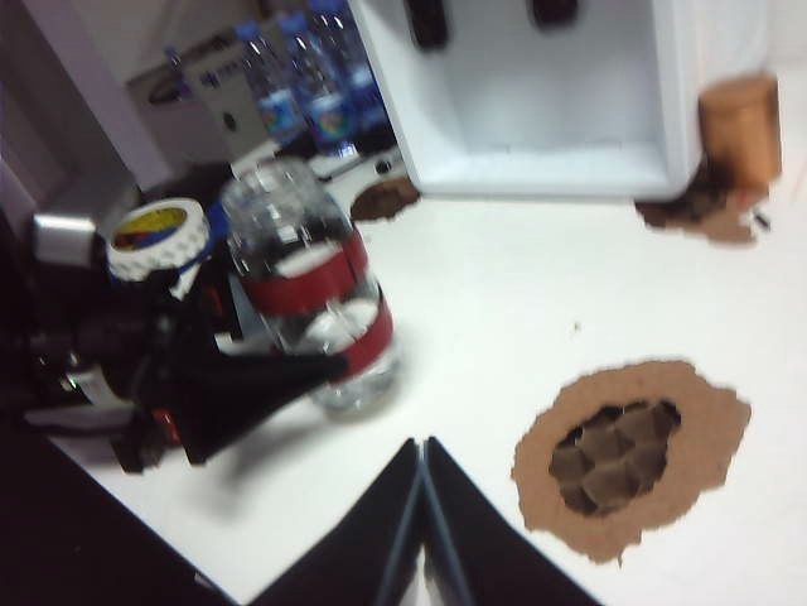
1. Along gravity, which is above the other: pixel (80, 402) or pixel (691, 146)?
pixel (80, 402)
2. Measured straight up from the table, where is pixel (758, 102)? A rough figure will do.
55 millimeters
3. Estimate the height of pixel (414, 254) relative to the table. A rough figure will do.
0 millimeters
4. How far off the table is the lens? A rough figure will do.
223 millimeters
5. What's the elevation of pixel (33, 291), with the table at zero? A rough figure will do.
140 millimeters
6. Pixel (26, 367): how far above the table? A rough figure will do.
109 millimeters
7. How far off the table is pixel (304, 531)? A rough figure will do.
0 millimeters
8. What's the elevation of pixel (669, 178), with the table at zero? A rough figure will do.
17 millimeters
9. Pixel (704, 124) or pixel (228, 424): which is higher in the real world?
pixel (228, 424)
